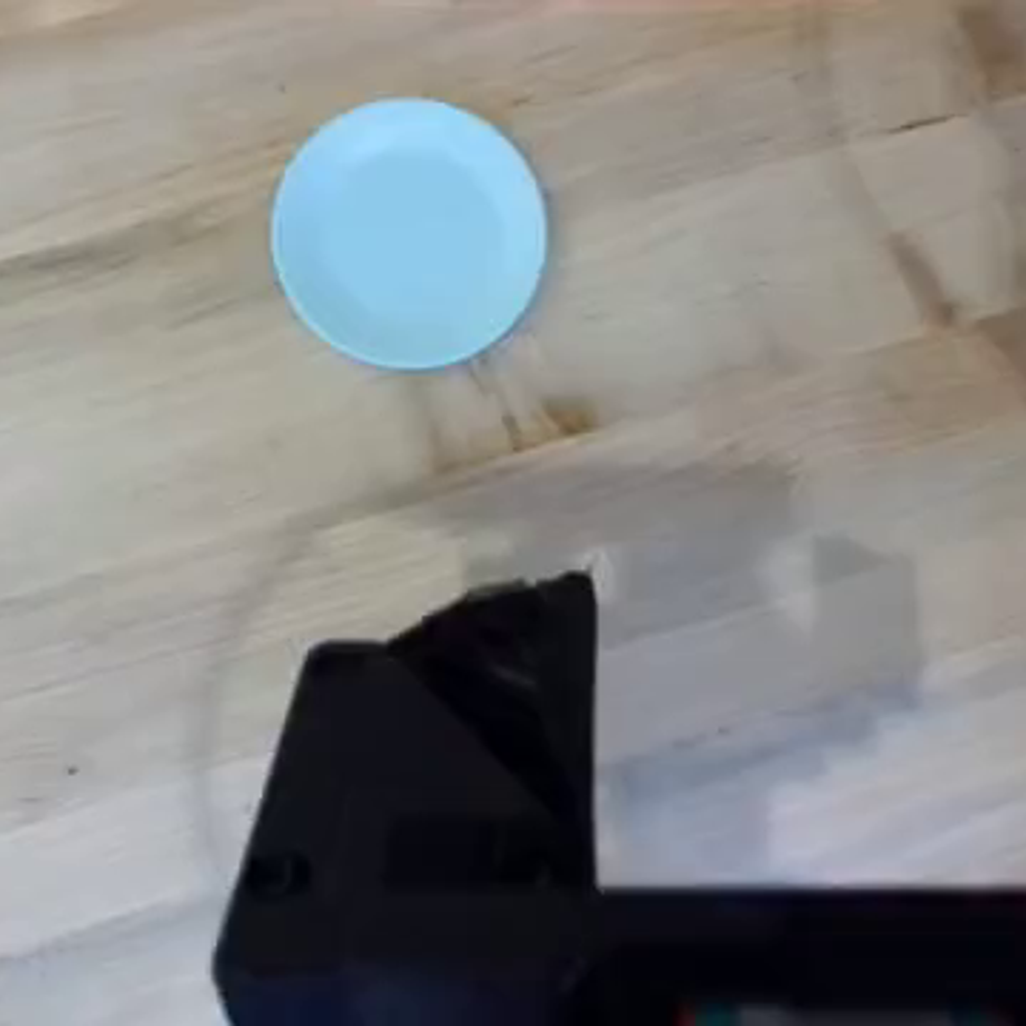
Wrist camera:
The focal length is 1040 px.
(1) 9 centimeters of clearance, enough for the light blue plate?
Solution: Nope
